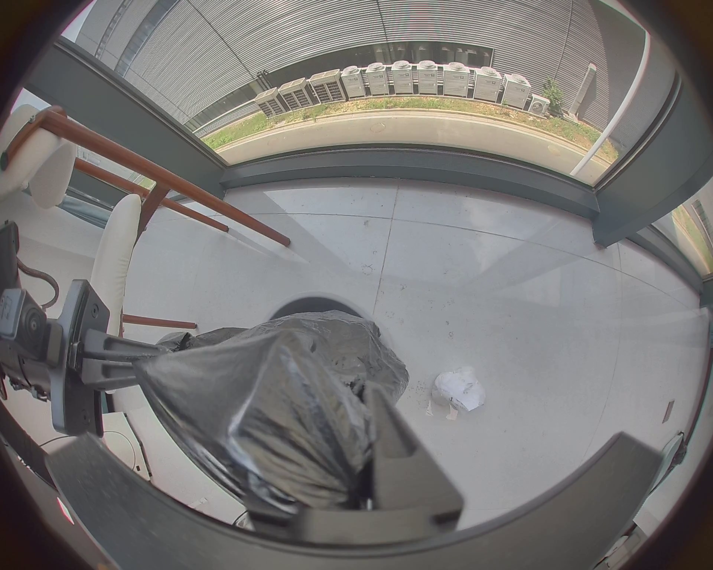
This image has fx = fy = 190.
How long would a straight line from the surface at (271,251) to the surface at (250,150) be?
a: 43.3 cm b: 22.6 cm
a
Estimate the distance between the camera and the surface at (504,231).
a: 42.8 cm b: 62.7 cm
a
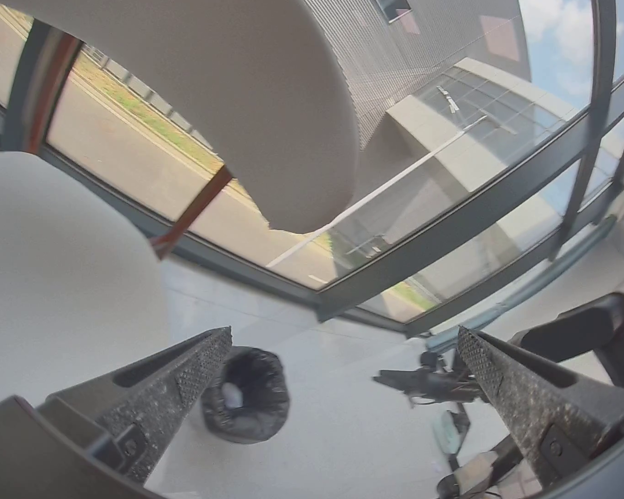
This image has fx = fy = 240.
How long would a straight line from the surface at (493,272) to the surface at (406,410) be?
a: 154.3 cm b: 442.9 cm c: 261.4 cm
a
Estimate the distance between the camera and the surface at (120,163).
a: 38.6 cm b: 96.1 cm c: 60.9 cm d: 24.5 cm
c
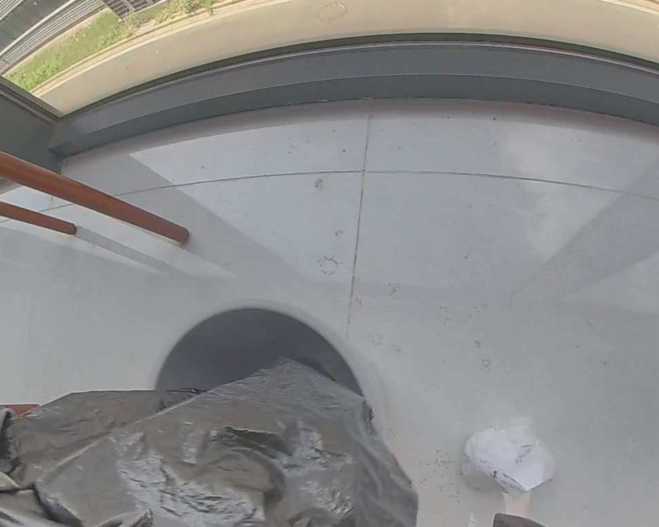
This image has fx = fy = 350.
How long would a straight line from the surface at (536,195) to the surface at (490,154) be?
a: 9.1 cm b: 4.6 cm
a
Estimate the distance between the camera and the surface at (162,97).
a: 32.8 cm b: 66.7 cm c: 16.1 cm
b
